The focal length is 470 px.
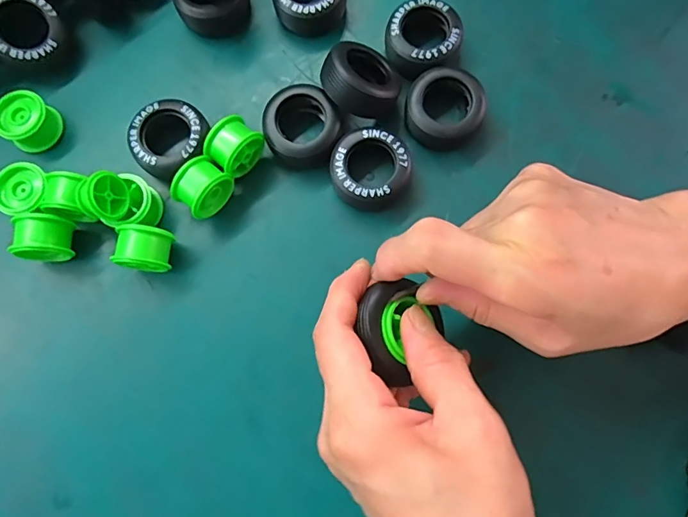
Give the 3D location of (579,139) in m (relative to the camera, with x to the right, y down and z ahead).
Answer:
(0.156, -0.079, 0.312)

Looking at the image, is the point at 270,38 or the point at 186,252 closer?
the point at 186,252

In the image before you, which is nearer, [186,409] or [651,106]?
[186,409]

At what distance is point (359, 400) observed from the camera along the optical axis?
17.8cm

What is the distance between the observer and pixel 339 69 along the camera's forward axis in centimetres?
27.8

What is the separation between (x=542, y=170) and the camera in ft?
0.694

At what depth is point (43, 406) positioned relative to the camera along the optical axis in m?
0.281

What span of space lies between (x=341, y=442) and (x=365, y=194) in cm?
15.3

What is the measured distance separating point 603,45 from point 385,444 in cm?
31.4

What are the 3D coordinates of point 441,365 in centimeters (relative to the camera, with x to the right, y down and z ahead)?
(4.1, 4.4, 19.5)

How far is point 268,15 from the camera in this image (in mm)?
331

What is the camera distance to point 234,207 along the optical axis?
12.01 inches

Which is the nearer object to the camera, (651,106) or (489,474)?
(489,474)

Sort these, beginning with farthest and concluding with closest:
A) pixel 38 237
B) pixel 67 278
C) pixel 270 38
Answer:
pixel 270 38 → pixel 67 278 → pixel 38 237

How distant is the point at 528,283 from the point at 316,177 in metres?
0.165

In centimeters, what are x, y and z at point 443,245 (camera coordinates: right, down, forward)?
(3.9, -0.5, 18.4)

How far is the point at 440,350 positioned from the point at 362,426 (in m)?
0.049

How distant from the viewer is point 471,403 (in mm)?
182

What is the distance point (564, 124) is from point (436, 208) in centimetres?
10.4

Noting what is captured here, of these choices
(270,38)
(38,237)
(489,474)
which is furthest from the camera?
(270,38)

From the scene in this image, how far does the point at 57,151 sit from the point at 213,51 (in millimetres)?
126

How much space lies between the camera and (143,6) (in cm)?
33.9

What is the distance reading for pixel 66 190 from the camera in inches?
10.81
